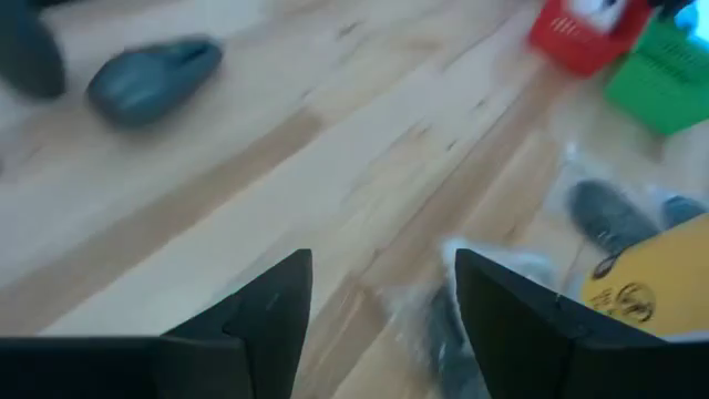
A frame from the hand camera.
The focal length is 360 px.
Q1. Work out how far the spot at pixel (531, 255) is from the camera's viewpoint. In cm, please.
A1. 26.4 centimetres.

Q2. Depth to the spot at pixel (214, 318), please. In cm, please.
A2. 6.3 centimetres.

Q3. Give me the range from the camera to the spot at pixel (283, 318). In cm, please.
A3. 7.3 centimetres.

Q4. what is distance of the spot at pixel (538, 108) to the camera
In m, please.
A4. 0.391 metres.

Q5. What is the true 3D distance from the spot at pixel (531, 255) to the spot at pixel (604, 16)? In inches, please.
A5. 13.3 inches.

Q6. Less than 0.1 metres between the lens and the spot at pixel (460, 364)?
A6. No.

